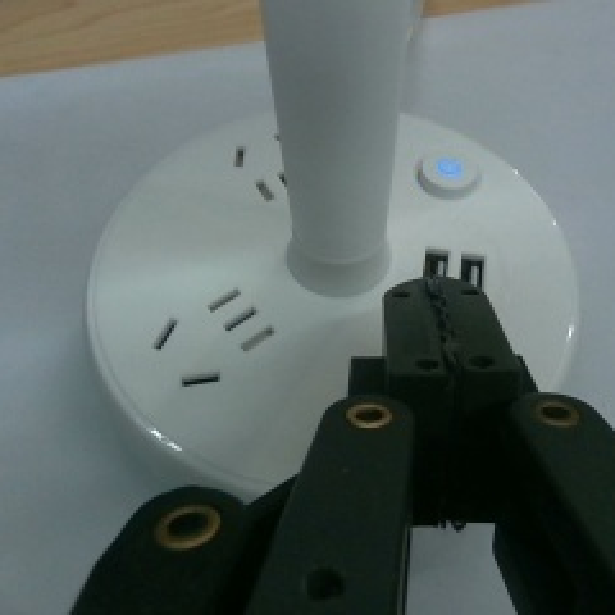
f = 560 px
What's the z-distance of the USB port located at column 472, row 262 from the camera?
roughly 0.133 m

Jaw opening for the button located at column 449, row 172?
roughly 0.015 m

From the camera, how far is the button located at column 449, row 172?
roughly 0.145 m

